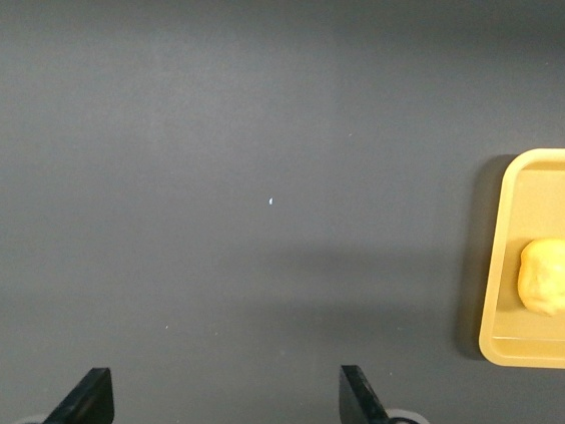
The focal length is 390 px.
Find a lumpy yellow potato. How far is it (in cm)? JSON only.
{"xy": [543, 280], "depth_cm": 44.7}
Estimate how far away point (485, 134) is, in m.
0.453
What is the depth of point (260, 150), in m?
0.470
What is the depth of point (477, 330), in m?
0.503
